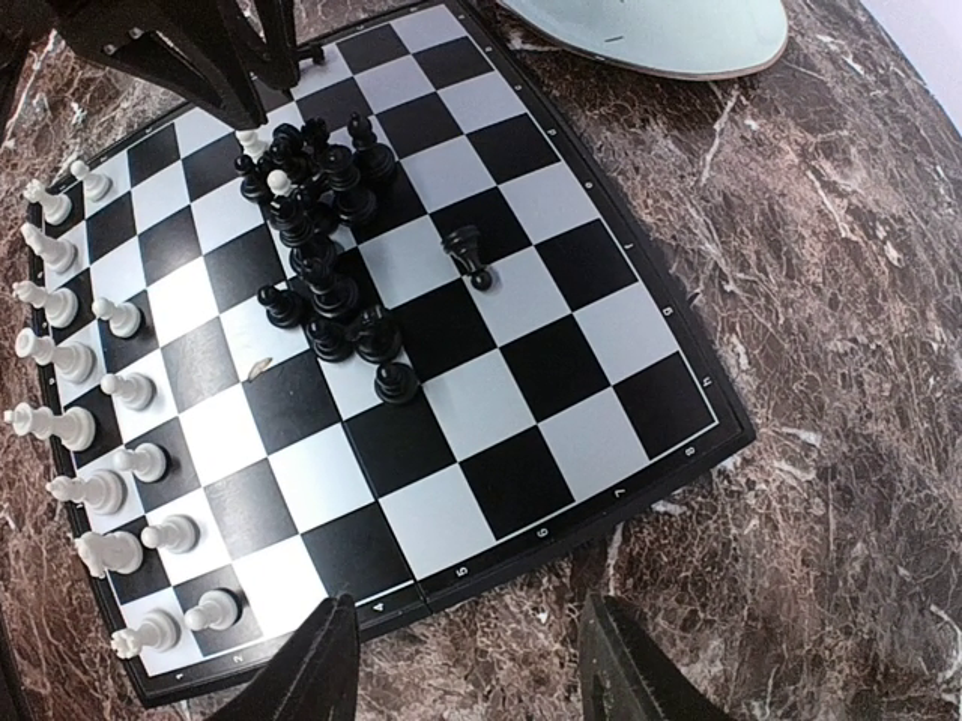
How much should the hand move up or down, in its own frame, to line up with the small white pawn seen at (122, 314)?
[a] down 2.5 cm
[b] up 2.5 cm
b
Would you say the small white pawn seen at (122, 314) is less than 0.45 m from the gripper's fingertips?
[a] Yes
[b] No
a
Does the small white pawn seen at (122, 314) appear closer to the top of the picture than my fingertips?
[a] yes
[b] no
a
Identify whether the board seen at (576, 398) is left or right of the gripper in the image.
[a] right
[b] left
a
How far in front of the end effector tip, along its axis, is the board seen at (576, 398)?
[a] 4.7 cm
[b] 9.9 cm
b
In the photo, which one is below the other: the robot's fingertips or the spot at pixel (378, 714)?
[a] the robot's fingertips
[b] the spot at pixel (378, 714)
b
